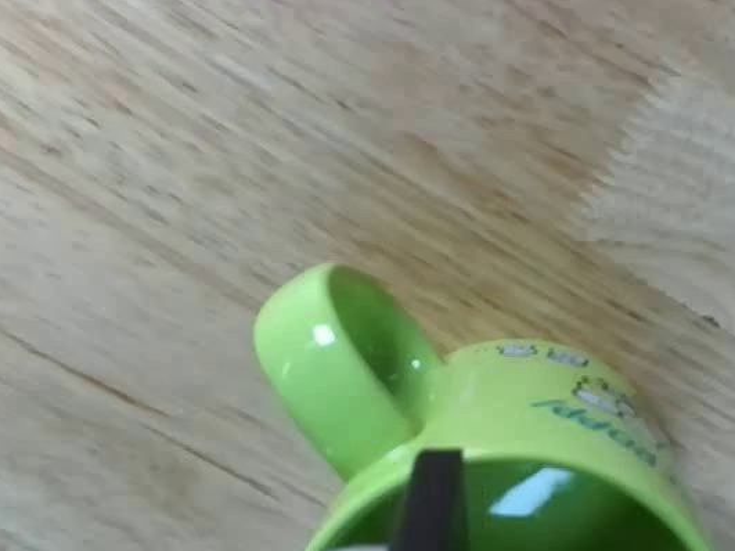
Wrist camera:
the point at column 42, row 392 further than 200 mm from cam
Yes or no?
yes

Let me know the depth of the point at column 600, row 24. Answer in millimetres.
246 mm

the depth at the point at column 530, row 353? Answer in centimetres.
24.1 cm

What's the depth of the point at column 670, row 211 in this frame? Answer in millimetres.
250 mm

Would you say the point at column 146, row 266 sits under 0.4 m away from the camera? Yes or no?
yes

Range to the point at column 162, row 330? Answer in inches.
10.9 in

